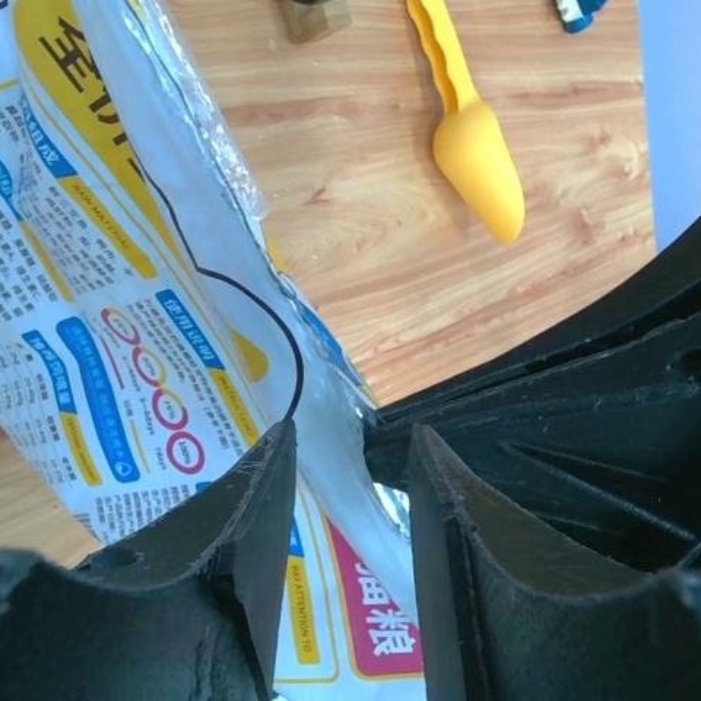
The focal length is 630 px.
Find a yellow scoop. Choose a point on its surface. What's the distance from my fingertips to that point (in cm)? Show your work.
Where the fingertips would meet: at (352, 431), depth: about 14.9 cm
Yellow scoop: at (468, 142), depth: about 50.6 cm
Ahead = object depth - fingertip depth = 50.6 - 14.9 = 35.7 cm
Right of the fingertips: about 9.0 cm
Down from the fingertips: about -19.0 cm
Straight-line distance = sqrt(ahead^2 + right^2 + down^2) = sqrt(35.7^2 + 9.0^2 + (-19.0)^2) = 41.4 cm
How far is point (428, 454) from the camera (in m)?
0.12
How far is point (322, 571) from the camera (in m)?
0.20
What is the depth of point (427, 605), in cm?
10.7
